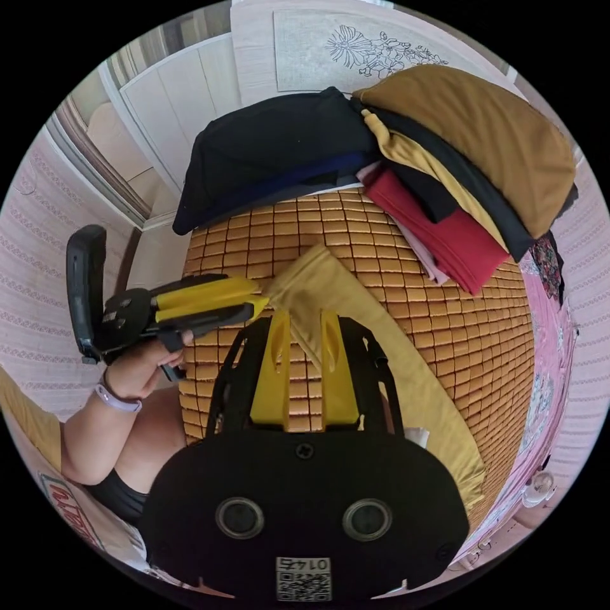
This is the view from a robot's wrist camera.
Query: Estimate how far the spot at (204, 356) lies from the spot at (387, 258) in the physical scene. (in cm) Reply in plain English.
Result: The actual distance between the spot at (387, 258) and the spot at (204, 356) is close to 30.3 centimetres.
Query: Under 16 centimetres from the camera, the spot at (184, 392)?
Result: Nope.
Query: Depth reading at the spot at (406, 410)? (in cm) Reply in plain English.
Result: The picture puts the spot at (406, 410) at a depth of 20.2 centimetres.
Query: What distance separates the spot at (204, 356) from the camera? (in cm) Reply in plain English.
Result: The spot at (204, 356) has a depth from the camera of 21.9 centimetres.
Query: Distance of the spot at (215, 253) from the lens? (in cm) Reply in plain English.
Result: Along the camera's viewing axis, the spot at (215, 253) is 24.9 centimetres out.
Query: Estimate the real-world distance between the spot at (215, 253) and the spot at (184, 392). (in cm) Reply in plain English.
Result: The distance from the spot at (215, 253) to the spot at (184, 392) is 21.7 centimetres.
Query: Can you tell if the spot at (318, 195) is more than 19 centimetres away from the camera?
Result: Yep.
